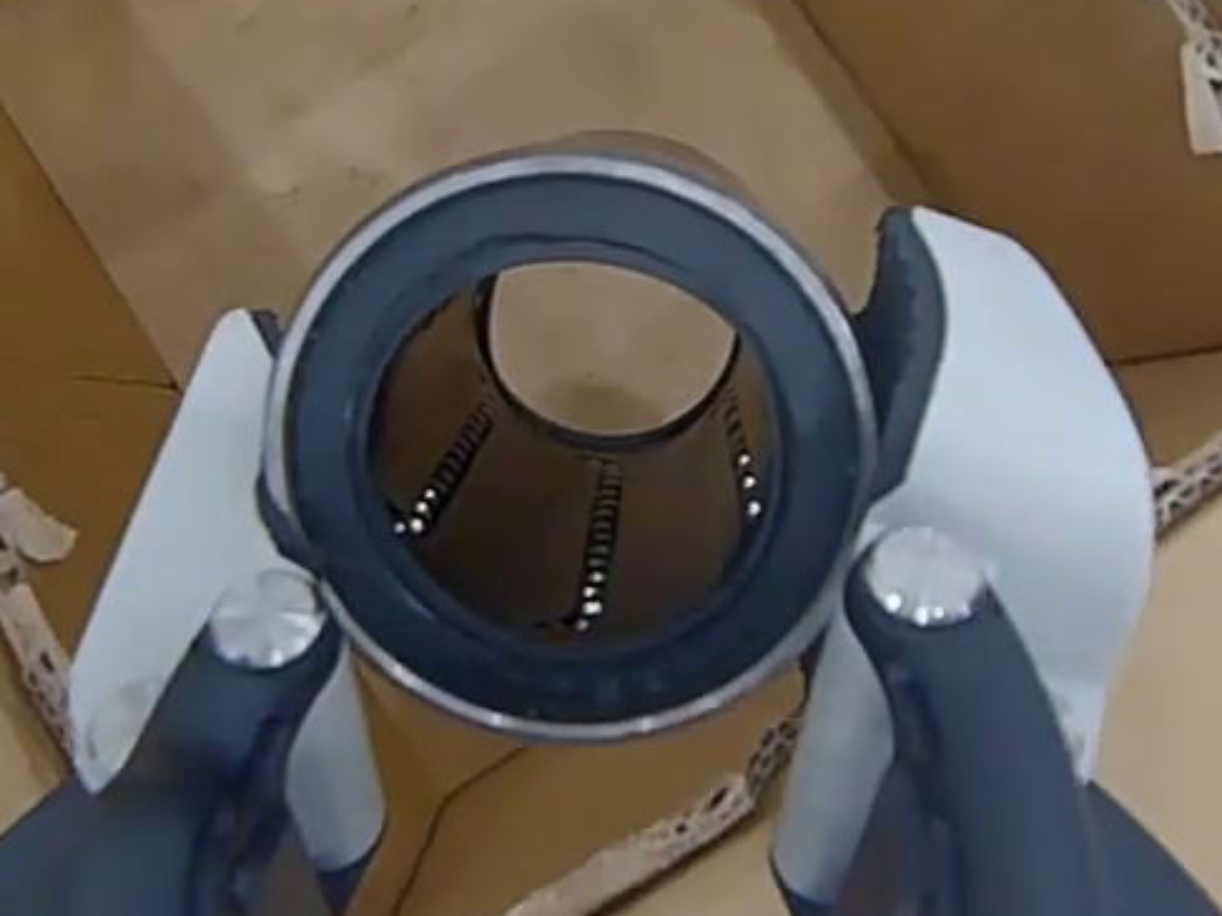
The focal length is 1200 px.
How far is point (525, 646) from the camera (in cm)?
9.4
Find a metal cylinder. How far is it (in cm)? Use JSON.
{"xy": [613, 583], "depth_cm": 10.4}
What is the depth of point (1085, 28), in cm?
23.0
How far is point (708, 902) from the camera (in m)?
0.192
